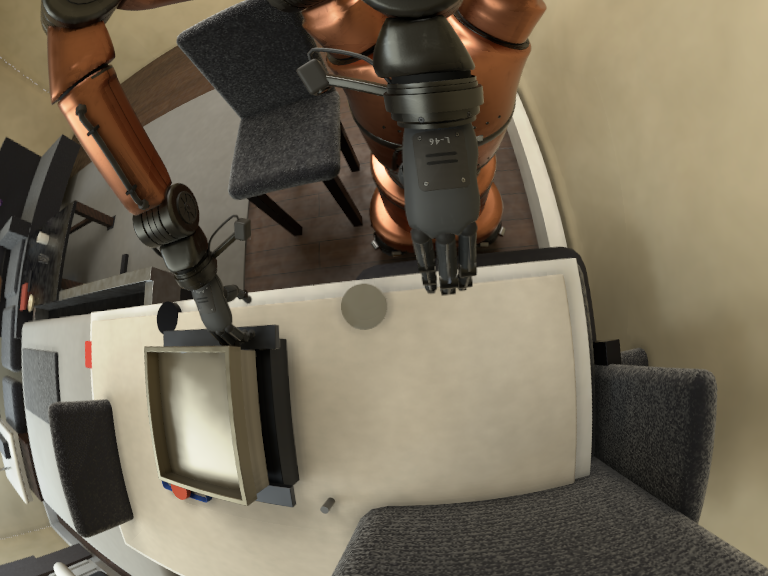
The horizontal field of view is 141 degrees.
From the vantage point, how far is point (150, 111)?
2.005 m

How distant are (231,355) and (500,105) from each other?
605 mm

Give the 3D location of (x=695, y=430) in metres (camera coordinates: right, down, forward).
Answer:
(0.416, 0.190, 0.233)

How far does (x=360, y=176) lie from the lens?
145.5 cm

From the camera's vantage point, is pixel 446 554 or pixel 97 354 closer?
pixel 446 554

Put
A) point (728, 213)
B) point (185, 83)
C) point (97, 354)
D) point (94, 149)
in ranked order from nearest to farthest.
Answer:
point (94, 149)
point (728, 213)
point (97, 354)
point (185, 83)

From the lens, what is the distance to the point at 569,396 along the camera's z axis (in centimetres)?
45.6

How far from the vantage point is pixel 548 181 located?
116.8 centimetres

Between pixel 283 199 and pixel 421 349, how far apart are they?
1.277 metres

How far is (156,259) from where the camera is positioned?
158.6 centimetres

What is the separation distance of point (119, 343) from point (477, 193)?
93.9 centimetres

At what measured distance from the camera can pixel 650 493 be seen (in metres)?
0.293

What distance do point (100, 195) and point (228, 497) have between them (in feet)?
9.884

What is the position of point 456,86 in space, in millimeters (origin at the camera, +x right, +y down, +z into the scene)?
(42, -116, 150)

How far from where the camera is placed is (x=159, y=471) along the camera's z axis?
387 millimetres

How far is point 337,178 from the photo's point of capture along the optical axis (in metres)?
1.025

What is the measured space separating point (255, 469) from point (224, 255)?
1334 millimetres

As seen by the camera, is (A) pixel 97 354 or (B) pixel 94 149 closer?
(B) pixel 94 149

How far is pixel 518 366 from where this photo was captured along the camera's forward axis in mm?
483

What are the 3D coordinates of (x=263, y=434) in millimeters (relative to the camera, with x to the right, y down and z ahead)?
(-207, 251, 467)

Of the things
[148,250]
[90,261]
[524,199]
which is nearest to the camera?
[524,199]

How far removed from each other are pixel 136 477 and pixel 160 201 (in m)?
0.821
